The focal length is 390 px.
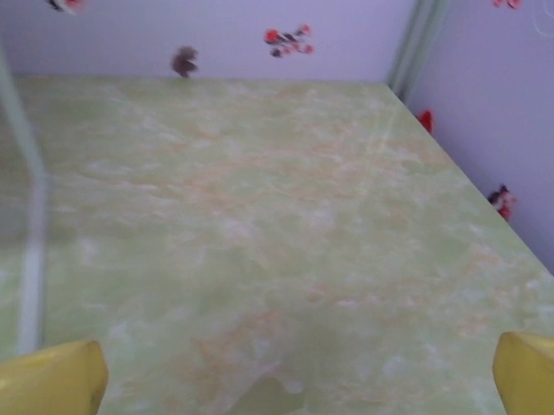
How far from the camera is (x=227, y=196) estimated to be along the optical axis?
366mm

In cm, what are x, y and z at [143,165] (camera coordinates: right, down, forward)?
(-12.9, -4.1, 38.2)

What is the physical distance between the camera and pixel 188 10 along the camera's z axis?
0.464 metres

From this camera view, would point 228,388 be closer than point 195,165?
Yes

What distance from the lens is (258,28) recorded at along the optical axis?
49.8 centimetres

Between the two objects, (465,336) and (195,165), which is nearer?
(465,336)

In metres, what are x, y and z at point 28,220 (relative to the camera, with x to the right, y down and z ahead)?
(-0.196, 0.010, 0.315)

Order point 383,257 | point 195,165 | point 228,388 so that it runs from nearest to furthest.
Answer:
point 228,388, point 383,257, point 195,165

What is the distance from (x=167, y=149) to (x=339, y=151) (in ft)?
0.615

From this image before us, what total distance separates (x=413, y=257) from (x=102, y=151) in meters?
0.312

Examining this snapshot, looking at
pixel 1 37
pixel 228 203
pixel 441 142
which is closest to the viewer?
pixel 228 203

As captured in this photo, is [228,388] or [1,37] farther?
[1,37]

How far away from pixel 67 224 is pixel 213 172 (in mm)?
135

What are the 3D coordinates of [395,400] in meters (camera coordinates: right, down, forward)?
(0.077, 0.125, 0.250)

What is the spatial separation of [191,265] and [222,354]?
0.076m

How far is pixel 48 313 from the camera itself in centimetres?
26.3

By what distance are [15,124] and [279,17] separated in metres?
0.330

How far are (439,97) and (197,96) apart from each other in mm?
325

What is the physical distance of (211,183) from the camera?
0.376 metres

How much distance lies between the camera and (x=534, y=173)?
39.6 cm

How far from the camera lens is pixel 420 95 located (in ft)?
1.856

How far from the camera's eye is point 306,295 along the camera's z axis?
0.299 metres

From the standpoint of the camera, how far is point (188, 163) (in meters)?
0.393
